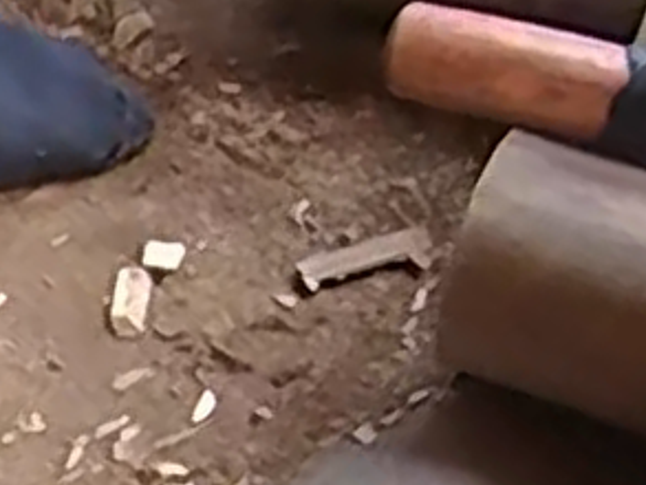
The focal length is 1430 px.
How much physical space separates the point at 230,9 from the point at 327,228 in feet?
0.506

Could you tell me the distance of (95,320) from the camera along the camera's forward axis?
22.03 inches

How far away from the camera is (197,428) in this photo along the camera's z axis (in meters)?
0.522

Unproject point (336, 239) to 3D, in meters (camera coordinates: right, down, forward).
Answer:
(0.006, -0.001, 0.596)

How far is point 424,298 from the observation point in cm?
56.4

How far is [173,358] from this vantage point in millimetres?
546

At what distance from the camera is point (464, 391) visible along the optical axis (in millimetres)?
510

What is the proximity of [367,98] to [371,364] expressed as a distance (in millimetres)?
143

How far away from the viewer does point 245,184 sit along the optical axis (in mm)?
618

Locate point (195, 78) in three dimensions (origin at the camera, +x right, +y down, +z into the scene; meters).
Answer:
(-0.056, -0.073, 0.665)

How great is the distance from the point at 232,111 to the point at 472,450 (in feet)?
0.729

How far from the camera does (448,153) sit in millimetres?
611

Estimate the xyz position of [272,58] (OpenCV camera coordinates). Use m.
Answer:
(-0.022, -0.083, 0.666)

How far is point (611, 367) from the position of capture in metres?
0.462

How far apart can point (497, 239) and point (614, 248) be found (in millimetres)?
38

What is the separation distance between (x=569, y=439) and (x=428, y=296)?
10.2 cm

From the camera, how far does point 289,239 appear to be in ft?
1.952
